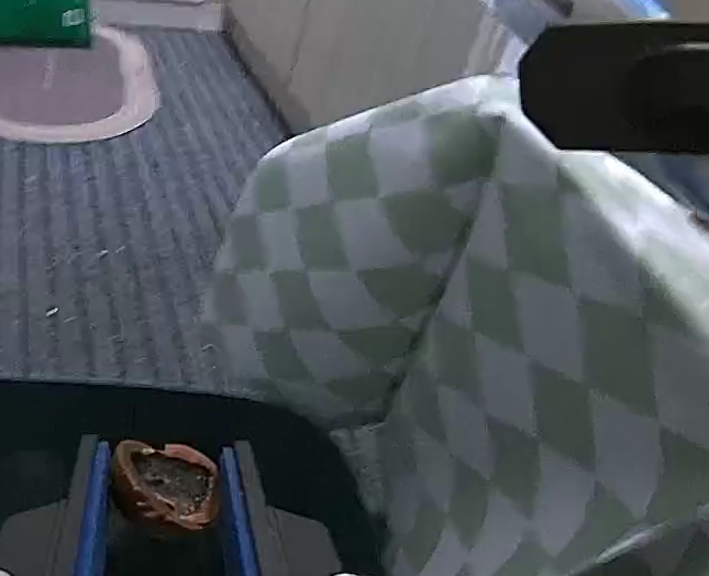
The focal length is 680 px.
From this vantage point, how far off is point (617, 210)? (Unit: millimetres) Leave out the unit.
193
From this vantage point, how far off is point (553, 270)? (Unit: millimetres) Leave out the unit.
213
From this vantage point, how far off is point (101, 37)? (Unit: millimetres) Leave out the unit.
1247
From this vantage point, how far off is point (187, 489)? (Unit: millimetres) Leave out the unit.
116
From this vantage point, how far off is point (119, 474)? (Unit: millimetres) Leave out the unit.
112
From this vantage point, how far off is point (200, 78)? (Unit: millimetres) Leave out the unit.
1231
